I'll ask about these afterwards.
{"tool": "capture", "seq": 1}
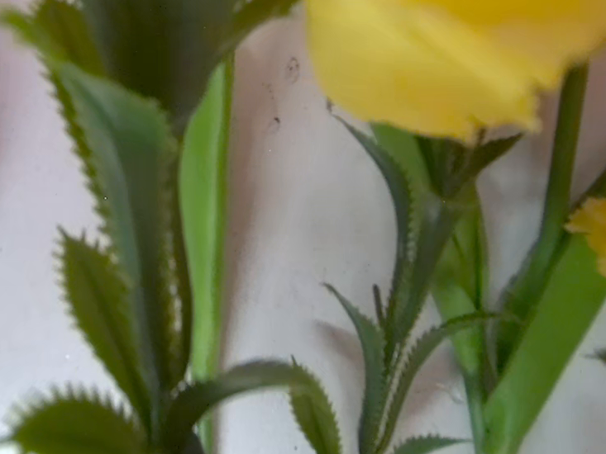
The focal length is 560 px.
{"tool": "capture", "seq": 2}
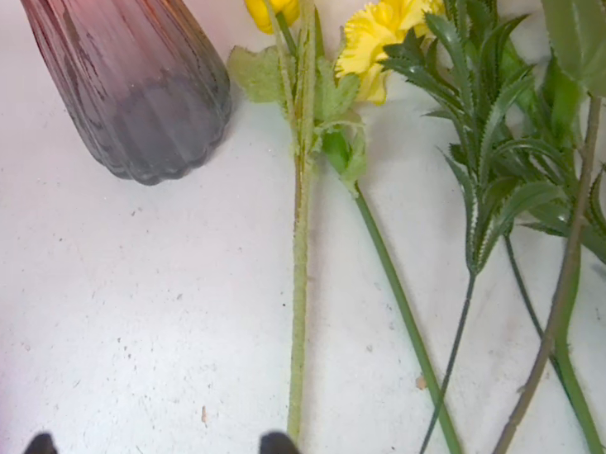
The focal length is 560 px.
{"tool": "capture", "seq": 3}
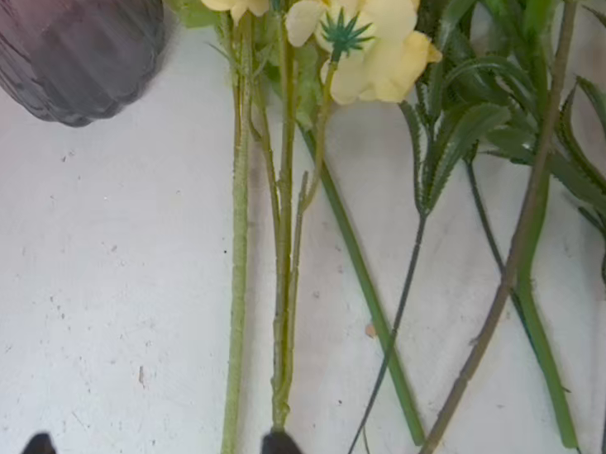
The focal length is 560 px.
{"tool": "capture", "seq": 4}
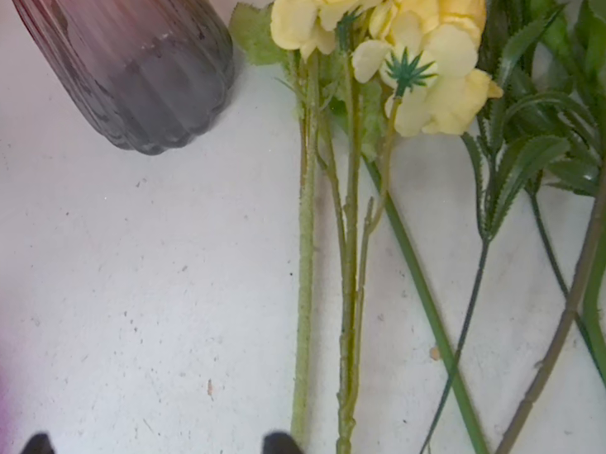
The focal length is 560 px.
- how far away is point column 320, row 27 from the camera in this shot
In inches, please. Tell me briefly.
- Approximately 10.5 in.
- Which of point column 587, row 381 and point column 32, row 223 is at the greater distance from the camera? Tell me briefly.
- point column 32, row 223
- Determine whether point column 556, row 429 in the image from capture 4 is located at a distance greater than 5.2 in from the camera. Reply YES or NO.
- YES
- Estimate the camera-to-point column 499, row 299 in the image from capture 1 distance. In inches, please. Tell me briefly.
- Looks like 6.8 in.
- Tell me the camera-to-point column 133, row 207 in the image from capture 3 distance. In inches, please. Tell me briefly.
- Roughly 11.7 in.
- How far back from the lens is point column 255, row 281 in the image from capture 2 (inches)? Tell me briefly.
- Roughly 13.2 in.
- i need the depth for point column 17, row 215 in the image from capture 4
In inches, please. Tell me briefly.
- About 14.1 in.
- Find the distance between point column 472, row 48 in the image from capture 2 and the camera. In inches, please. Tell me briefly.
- Close to 13.5 in.
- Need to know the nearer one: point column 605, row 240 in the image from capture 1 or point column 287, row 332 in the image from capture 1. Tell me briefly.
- Point column 605, row 240 in the image from capture 1.
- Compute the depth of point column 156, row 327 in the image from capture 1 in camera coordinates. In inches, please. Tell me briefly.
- That's 3.3 in.
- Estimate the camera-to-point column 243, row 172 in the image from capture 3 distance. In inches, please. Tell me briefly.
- About 11.2 in.
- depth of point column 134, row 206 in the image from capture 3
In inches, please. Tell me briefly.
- That's 11.7 in.
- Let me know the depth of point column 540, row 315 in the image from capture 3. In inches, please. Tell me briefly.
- Its depth is about 10.5 in.
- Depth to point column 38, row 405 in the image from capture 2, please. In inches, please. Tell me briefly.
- It's about 12.5 in away.
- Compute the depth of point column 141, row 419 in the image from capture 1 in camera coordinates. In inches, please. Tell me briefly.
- The depth is 3.4 in.
